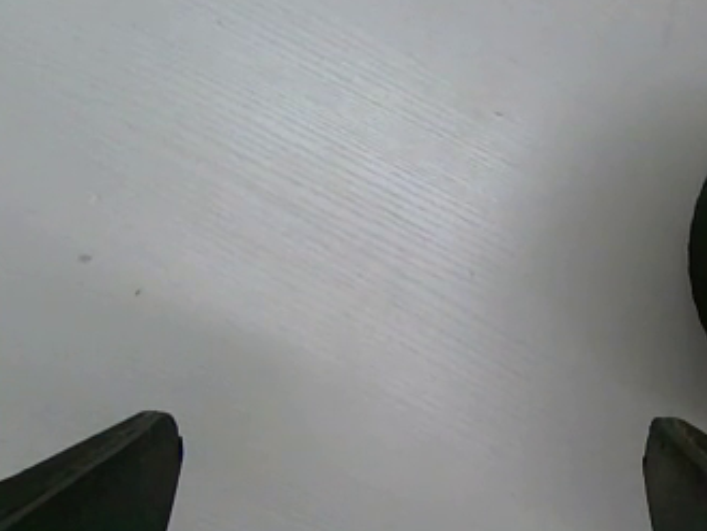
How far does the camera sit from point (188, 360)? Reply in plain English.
Looking through the camera, point (188, 360) is about 409 mm away.
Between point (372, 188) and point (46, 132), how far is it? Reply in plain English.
Between point (46, 132) and point (372, 188), the distance is 153 mm.
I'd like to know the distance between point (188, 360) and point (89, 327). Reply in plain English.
The segment joining point (188, 360) and point (89, 327) has a length of 47 mm.
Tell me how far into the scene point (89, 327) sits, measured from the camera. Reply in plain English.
Point (89, 327) is at a depth of 403 mm.
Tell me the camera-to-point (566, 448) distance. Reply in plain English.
The camera sees point (566, 448) at a depth of 439 mm.
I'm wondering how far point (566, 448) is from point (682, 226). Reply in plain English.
Point (566, 448) lies at a distance from point (682, 226) of about 140 mm.
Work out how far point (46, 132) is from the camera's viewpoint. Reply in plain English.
The range from the camera to point (46, 132) is 407 mm.
